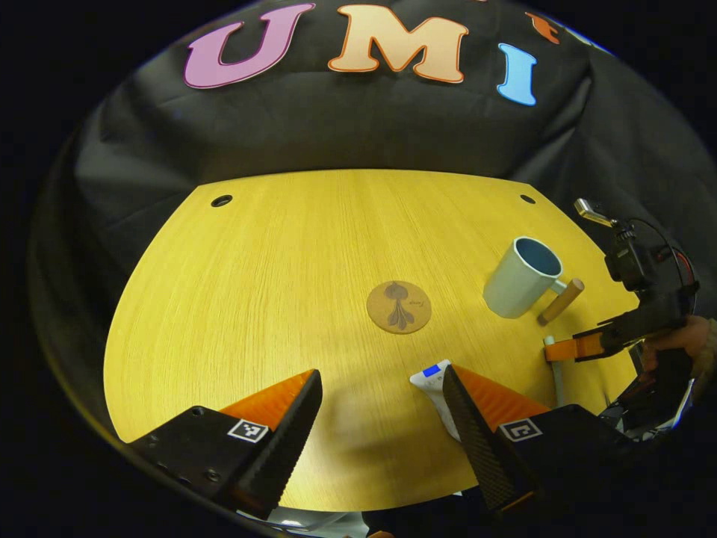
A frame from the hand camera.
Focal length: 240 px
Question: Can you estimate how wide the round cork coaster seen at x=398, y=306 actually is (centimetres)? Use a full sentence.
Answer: The true width of the round cork coaster seen at x=398, y=306 is 7.3 centimetres.

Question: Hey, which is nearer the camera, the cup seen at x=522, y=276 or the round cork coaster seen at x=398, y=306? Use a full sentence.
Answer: Of the round cork coaster seen at x=398, y=306 and the cup seen at x=522, y=276, the one nearer the lens is the cup.

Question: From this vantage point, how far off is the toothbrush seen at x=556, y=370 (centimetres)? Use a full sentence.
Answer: In this image, the depth of the toothbrush seen at x=556, y=370 is roughly 20.3 centimetres.

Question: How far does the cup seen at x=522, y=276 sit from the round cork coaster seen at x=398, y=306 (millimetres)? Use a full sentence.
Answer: The round cork coaster seen at x=398, y=306 and the cup seen at x=522, y=276 sit about 139 millimetres from each other.

